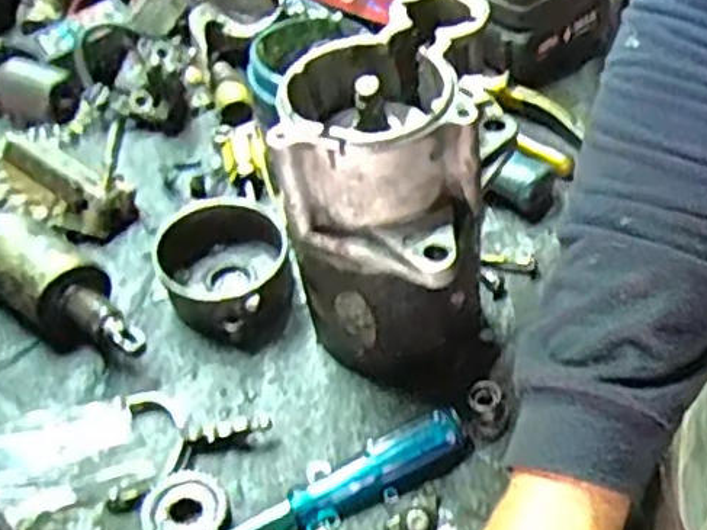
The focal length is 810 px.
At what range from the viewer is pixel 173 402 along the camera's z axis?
20.45 inches

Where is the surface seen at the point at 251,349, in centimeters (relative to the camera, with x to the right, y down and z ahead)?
(-6.2, 5.6, 55.0)

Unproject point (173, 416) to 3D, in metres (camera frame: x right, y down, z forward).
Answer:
(-0.103, 0.092, 0.515)

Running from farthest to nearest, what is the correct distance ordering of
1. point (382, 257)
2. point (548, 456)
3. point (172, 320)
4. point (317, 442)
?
point (172, 320)
point (317, 442)
point (382, 257)
point (548, 456)

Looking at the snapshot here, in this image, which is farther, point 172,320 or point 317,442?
point 172,320

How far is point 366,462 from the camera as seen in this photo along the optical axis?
1.512ft

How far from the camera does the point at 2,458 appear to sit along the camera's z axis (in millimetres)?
481

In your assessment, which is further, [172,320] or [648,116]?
[172,320]

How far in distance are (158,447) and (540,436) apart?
0.281 meters

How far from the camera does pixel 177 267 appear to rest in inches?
22.75

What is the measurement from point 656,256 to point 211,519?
0.937 ft

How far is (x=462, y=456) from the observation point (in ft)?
1.560

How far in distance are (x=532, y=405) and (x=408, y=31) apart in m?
0.244

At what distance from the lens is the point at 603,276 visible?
12.05 inches

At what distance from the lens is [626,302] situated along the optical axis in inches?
11.71

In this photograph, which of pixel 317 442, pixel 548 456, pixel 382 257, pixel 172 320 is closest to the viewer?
pixel 548 456

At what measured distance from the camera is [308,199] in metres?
0.427

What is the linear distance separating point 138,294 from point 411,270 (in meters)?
0.243

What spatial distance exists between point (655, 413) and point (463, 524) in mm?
189

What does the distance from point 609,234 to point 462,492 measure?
0.694 ft

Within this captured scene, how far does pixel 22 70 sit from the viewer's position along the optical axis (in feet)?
1.120

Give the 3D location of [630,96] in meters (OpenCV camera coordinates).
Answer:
(0.112, -0.068, 0.318)
